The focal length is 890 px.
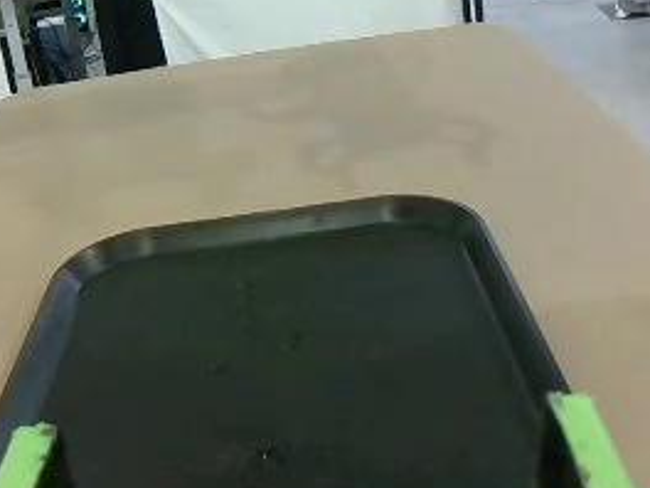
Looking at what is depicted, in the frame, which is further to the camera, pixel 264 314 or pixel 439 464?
pixel 264 314

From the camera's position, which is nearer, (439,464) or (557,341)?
(439,464)

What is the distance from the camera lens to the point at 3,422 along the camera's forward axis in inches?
15.57

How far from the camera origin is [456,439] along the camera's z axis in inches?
14.88

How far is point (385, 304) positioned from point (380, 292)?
0.041 ft

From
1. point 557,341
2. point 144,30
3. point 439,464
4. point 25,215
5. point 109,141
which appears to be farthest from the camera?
point 144,30

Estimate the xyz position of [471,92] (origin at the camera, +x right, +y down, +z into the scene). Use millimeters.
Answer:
(133, -134, 773)

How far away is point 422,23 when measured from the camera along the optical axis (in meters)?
2.433

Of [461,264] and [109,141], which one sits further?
[109,141]

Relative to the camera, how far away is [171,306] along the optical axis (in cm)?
50.3

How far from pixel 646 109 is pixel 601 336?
3.042 m

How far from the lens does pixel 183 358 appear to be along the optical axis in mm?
453

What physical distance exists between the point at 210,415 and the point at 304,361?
58 millimetres

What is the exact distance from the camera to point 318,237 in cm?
55.7

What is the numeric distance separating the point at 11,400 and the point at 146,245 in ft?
0.551

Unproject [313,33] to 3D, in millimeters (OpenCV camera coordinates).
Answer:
(-26, -571, 2344)

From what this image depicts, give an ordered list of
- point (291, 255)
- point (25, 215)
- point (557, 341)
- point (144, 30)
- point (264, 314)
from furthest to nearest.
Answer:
point (144, 30), point (25, 215), point (291, 255), point (264, 314), point (557, 341)

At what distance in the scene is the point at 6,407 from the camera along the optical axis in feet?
1.323

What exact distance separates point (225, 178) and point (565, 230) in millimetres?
262

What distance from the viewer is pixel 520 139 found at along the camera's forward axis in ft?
2.189

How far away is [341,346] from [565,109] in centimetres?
36.2

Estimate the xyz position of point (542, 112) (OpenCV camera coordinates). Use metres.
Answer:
(0.183, -0.107, 0.714)

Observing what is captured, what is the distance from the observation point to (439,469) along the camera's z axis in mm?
362
